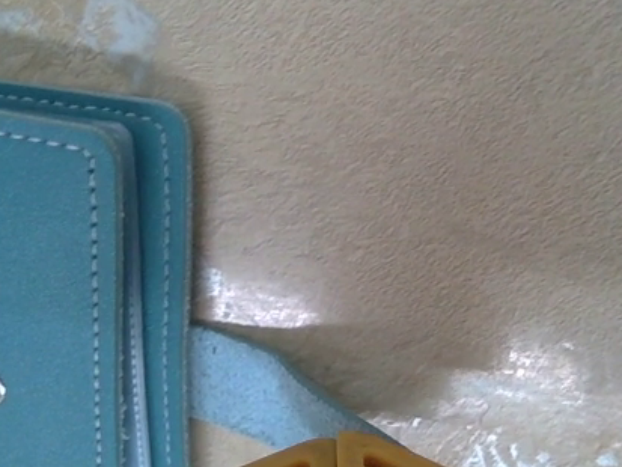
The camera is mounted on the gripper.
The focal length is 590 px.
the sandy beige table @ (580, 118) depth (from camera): 0.09 metres
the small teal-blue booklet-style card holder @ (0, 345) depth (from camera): 0.11 metres
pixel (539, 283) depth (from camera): 0.10 metres
